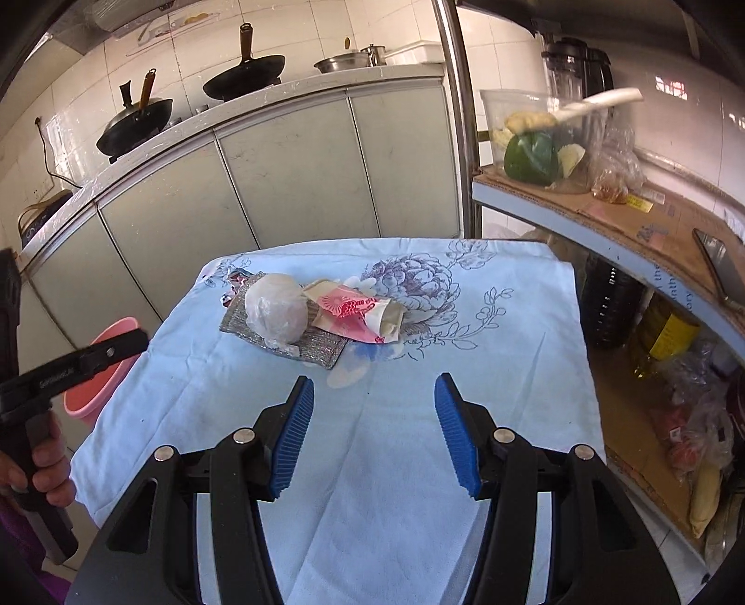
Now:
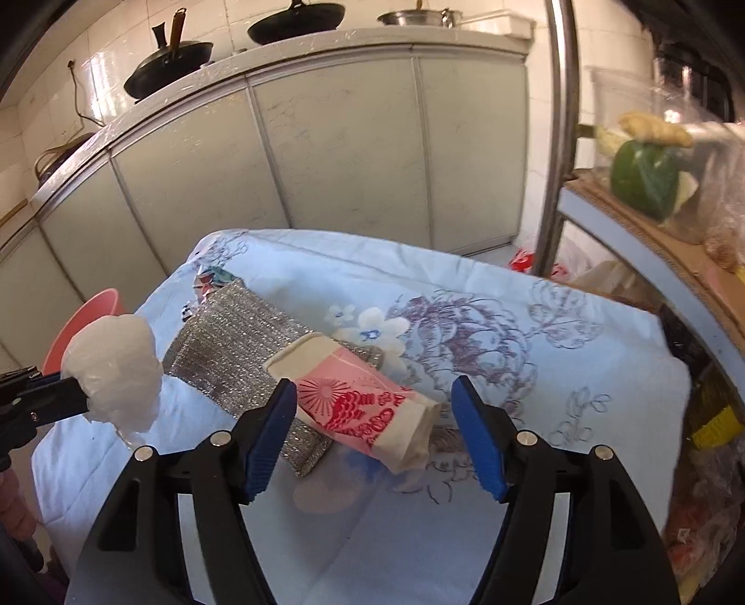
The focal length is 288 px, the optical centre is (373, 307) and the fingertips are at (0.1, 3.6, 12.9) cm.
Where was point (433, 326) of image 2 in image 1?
[390, 277]
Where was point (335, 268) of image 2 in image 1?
[322, 260]
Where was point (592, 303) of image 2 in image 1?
[492, 244]
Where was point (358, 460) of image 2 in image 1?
[362, 350]
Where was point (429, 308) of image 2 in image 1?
[386, 267]
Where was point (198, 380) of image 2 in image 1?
[247, 332]
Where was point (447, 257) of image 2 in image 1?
[392, 239]
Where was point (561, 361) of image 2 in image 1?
[473, 276]
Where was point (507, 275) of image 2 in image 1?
[432, 241]
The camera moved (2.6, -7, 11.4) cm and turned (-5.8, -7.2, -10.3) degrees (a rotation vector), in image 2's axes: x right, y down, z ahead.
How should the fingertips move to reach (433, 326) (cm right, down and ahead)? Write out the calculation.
Same point in image 1: (390, 277)
Lens distortion: small
Without the rotation = (390, 277) rotated by (5.8, 7.2, 10.3) degrees = (435, 253)
Shift in y = 253 - 326 = -73 px
Pixels from centre = 253 - 307 = -54 px
Depth = (focal length · move down - pixels from centre · move ahead) / shift = (288 · (-7) - (-54) · 11.4) / (-73) = (-2016 - (-615.6)) / (-73) = -1400.4 / (-73) = 19.2 cm
Right of the camera = (x - centre x) · depth / focal length = (433 - 373) · 19.2 / 288 = 4.0 cm
Down from the camera = (y - centre y) · depth / focal length = (326 - 307) · 19.2 / 288 = 1.3 cm
Offset = (right, down, depth) - fingertips = (4.0, 1.3, 19.2) - (0.1, 3.6, 12.9) = (3.9, -2.3, 6.3) cm
Is that point where the fingertips would close? no
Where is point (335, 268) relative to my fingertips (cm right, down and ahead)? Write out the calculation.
Same point in image 1: (322, 260)
Lens distortion: small
Without the rotation = (322, 260) rotated by (5.8, 7.2, 10.3) degrees = (370, 225)
Shift in y = 225 - 268 = -43 px
Pixels from centre = 225 - 307 = -82 px
Depth = (focal length · move down - pixels from centre · move ahead) / shift = (288 · (-7) - (-82) · 11.4) / (-43) = (-2016 - (-934.8)) / (-43) = -1081.2 / (-43) = 25.1 cm
Right of the camera = (x - centre x) · depth / focal length = (335 - 373) · 25.1 / 288 = -3.3 cm
Down from the camera = (y - centre y) · depth / focal length = (268 - 307) · 25.1 / 288 = -3.4 cm
Offset = (right, down, depth) - fingertips = (-3.3, -3.4, 25.1) - (0.1, 3.6, 12.9) = (-3.4, -7.0, 12.2) cm
Is that point where the fingertips would close? no
